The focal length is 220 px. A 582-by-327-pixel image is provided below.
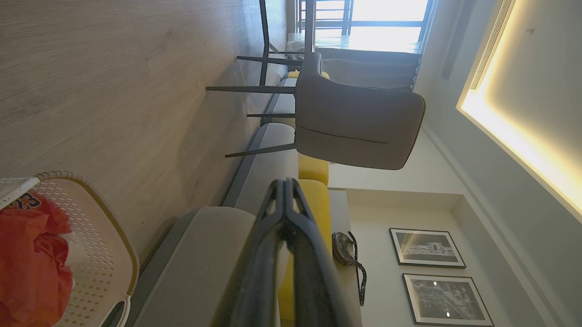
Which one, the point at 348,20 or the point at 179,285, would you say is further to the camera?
the point at 348,20

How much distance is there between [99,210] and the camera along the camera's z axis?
0.376m

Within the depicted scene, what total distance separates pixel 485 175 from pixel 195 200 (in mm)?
3230

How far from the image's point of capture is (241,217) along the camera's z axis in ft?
2.418

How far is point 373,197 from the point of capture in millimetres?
2771

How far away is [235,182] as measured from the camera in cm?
129.4

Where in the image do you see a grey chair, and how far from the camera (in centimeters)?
(355, 127), 99.4 centimeters

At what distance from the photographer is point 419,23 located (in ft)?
11.679

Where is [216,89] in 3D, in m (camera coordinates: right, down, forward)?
(-0.342, -0.313, 1.034)

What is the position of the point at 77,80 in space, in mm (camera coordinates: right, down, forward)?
(-454, -162, 455)

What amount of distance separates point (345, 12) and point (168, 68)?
3767 millimetres

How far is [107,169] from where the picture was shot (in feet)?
1.756

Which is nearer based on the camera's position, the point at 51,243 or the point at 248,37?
the point at 51,243

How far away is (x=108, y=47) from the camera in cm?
52.9

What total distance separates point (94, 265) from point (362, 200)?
9.036 feet

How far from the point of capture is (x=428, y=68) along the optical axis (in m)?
3.477

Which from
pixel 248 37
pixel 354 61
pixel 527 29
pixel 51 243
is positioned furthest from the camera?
pixel 354 61

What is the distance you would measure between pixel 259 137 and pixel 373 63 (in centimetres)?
278.5
